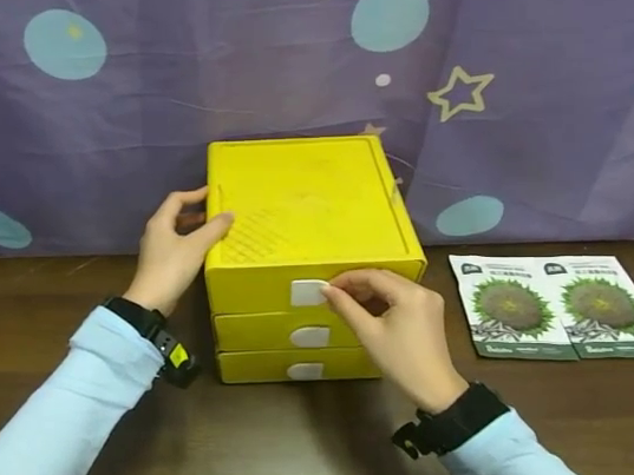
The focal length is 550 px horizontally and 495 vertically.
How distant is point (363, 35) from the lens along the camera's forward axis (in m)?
0.548

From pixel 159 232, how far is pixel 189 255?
0.126 feet

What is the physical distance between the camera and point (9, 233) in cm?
69.6

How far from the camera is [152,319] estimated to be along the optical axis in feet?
1.357

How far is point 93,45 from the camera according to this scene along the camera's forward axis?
0.493m

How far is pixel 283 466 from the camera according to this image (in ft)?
1.832

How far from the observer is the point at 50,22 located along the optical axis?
1.550 ft

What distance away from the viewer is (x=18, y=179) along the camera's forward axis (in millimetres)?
636

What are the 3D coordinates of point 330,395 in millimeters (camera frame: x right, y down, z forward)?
(14, 197, 620)

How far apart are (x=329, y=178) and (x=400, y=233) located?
0.100m

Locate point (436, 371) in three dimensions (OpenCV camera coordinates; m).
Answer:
(0.088, 0.112, 0.430)

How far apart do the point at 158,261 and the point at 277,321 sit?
5.77 inches

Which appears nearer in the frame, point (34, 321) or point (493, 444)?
point (493, 444)

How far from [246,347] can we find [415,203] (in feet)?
1.022

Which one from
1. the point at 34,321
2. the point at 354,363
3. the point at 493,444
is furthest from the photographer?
the point at 34,321

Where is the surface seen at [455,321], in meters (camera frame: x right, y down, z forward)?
(0.166, 0.115, 0.707)

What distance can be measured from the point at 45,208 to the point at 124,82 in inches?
9.71

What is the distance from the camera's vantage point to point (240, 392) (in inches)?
23.85

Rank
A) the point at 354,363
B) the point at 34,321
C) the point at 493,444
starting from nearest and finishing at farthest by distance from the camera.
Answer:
1. the point at 493,444
2. the point at 354,363
3. the point at 34,321

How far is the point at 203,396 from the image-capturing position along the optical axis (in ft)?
1.956

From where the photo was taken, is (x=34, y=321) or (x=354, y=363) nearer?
(x=354, y=363)

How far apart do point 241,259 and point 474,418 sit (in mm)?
223

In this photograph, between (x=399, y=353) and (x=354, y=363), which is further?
(x=354, y=363)
